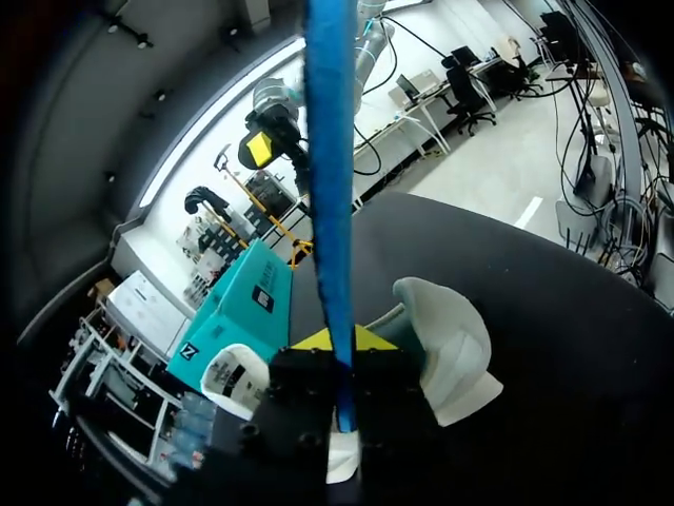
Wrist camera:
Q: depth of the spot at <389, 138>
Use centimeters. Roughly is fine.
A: 293 cm
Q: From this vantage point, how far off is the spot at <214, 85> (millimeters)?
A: 2023 mm
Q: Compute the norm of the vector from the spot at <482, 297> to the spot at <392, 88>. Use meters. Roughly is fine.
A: 3.51 m
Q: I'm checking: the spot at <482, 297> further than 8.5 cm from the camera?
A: yes
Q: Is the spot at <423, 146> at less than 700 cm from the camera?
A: yes
